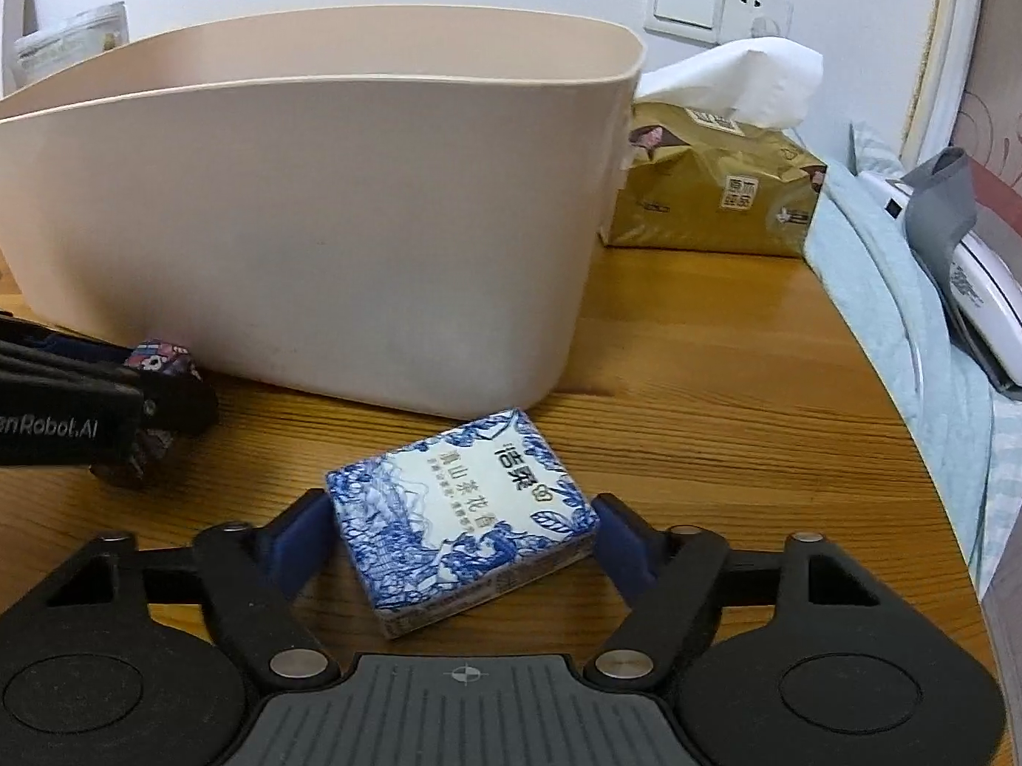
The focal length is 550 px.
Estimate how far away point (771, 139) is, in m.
0.271
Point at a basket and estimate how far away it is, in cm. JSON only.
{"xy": [323, 211], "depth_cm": 12.9}
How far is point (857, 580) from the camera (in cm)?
6.7
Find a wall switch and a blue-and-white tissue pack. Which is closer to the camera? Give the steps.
Wall switch: at (685, 1), depth: about 46.2 cm
Blue-and-white tissue pack: at (463, 521), depth: about 12.7 cm
Compare the depths: 12.7 < 46.2
Answer: blue-and-white tissue pack
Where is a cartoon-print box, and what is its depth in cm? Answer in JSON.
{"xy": [163, 355], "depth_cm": 17.0}
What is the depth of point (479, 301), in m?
0.143
